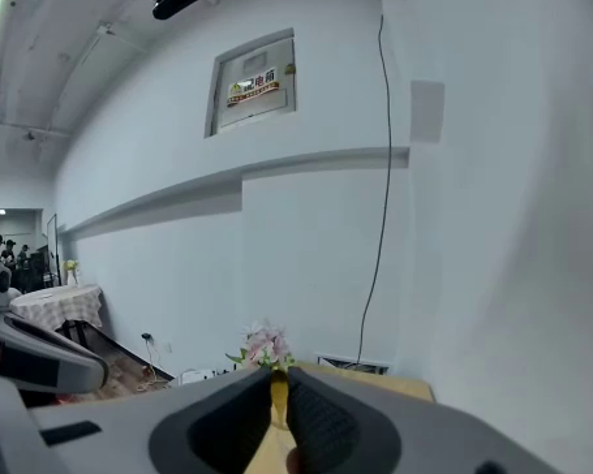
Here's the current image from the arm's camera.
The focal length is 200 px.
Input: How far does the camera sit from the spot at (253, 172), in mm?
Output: 837 millimeters from the camera.
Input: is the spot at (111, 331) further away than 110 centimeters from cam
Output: Yes.
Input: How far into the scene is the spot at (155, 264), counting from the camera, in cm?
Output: Somewhere near 120.4 centimeters.
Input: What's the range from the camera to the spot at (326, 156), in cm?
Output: The depth is 72.1 centimeters.
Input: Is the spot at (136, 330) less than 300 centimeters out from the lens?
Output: Yes.
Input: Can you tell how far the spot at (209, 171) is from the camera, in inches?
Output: Maybe 33.7 inches.
